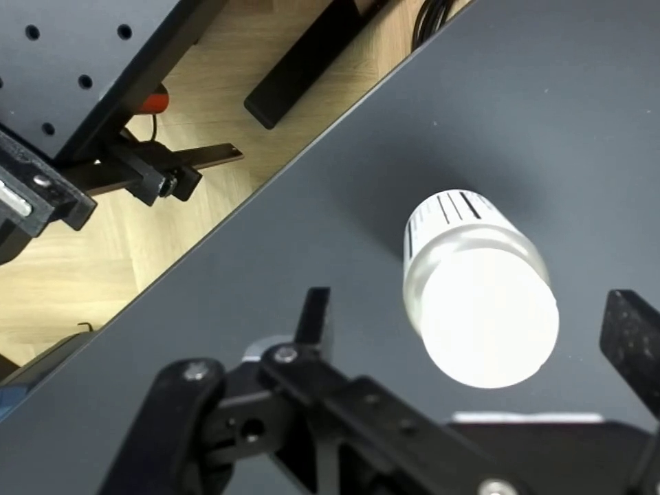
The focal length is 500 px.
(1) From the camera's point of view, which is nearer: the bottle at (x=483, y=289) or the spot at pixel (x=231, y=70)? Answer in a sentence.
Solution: Between the bottle at (x=483, y=289) and the spot at pixel (x=231, y=70), the one closer to the camera is the bottle at (x=483, y=289).
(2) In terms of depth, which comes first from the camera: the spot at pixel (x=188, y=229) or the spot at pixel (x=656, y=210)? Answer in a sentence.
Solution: Between the spot at pixel (x=188, y=229) and the spot at pixel (x=656, y=210), the one closer to the camera is the spot at pixel (x=656, y=210).
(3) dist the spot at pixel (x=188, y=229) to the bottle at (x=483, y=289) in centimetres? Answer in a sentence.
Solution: The bottle at (x=483, y=289) lies at a distance from the spot at pixel (x=188, y=229) of about 99.8 centimeters.
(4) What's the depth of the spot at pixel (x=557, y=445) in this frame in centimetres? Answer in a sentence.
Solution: The spot at pixel (x=557, y=445) is at a depth of 8.6 centimeters.
